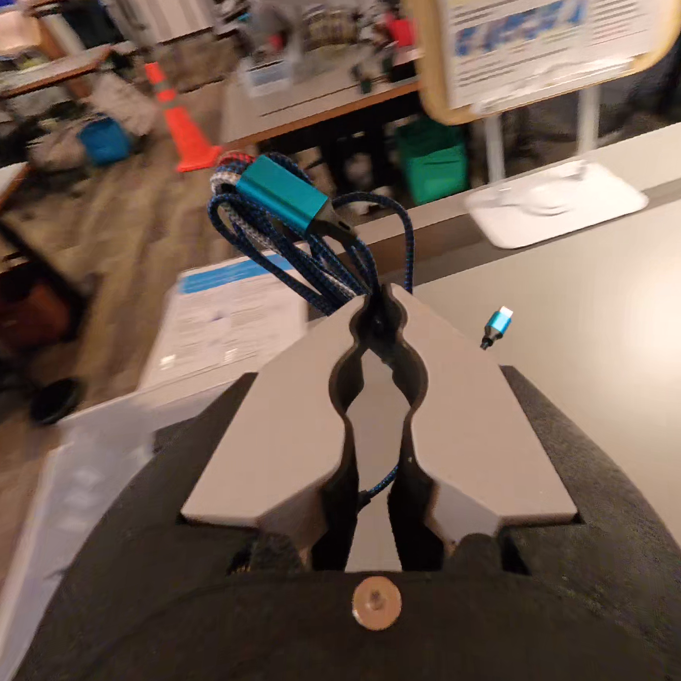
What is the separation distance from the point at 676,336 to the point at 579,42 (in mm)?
398

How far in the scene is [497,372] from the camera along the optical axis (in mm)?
92

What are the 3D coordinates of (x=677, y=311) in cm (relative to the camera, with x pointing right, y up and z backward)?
(39.4, 3.3, -43.0)

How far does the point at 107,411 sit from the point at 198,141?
336.6cm

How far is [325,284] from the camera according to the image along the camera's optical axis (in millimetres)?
147

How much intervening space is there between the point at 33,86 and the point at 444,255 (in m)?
4.176

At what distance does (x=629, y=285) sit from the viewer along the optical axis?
18.53 inches

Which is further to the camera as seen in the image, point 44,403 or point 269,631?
point 44,403

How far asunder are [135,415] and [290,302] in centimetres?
25.8

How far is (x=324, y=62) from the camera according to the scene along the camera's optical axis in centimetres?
193.1

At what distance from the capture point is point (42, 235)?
3.204m

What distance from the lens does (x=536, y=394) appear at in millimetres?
85

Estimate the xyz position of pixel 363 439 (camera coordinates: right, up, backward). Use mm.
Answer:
(27, -109, -442)

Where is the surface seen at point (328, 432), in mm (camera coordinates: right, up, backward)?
(-2, -18, -80)

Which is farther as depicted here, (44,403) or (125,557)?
(44,403)

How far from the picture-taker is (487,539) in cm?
5.9

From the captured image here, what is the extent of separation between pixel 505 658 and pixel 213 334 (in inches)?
23.77

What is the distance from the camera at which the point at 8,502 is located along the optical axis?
165.4 centimetres

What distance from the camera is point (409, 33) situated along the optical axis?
1.743 m

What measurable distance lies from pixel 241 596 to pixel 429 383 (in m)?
0.055
